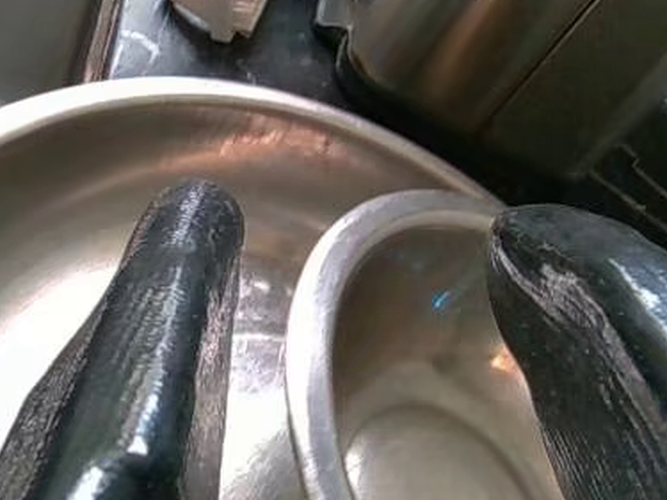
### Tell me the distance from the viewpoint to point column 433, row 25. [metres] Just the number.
0.24

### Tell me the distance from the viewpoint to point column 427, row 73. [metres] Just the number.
0.25

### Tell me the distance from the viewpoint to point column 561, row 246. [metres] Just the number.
0.08

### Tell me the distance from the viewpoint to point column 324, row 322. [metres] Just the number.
0.12

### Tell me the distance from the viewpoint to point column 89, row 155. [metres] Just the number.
0.15

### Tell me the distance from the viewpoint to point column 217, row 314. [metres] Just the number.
0.07

